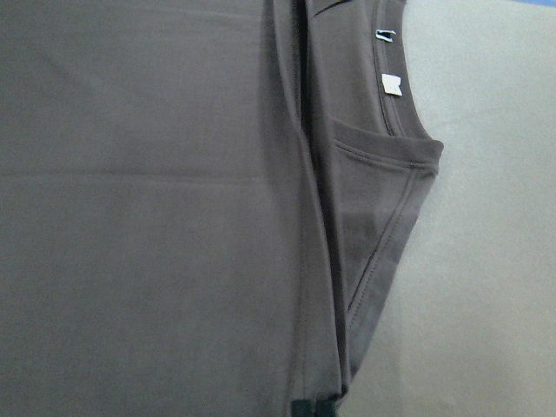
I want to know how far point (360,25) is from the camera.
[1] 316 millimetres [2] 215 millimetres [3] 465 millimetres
[1] 316 millimetres
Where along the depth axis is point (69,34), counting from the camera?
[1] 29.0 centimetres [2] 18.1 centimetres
[1] 29.0 centimetres
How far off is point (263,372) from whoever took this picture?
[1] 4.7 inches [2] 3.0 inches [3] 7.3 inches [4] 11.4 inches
[3] 7.3 inches
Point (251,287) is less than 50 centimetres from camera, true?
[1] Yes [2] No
[1] Yes
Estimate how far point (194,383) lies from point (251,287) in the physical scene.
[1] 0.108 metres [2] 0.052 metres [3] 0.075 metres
[2] 0.052 metres
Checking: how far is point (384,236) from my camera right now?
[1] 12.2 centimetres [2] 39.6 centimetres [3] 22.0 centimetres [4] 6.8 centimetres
[3] 22.0 centimetres
